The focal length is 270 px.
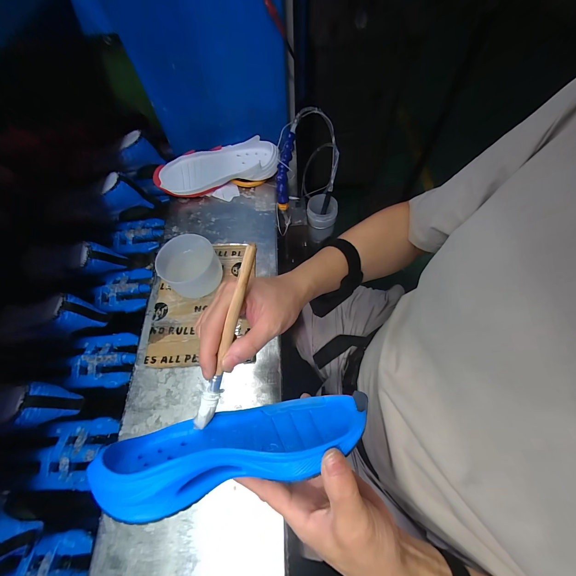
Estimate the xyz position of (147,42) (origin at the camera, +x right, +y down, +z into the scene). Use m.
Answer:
(-0.255, -0.446, 0.488)

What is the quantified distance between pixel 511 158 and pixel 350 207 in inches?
53.53

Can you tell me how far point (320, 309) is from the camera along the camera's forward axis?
395 mm

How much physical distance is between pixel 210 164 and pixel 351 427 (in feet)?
1.995

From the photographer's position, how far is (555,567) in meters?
0.162

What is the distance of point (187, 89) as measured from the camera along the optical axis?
0.595 meters

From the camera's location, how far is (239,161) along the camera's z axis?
610 millimetres

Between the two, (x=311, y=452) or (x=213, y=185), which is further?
(x=213, y=185)

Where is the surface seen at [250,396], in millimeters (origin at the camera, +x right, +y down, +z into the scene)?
(-56, 163, 403)

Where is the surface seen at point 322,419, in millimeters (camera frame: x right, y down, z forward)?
(34, 130, 265)

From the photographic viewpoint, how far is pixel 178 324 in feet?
1.486

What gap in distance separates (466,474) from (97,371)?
0.544 meters

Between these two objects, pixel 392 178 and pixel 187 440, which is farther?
pixel 392 178

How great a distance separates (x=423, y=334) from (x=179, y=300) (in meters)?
0.389

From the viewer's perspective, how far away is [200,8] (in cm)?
43.8

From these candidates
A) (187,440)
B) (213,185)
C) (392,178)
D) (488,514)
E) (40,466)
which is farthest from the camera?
(392,178)

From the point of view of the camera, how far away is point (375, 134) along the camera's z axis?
1.154m

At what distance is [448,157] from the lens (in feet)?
4.671

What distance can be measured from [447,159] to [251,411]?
5.476 ft

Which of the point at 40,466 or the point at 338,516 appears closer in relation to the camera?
the point at 338,516

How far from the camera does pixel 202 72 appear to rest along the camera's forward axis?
22.32 inches

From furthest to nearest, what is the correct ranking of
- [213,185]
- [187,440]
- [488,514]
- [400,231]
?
[213,185] > [400,231] > [187,440] > [488,514]

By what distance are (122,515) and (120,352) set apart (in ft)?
1.116
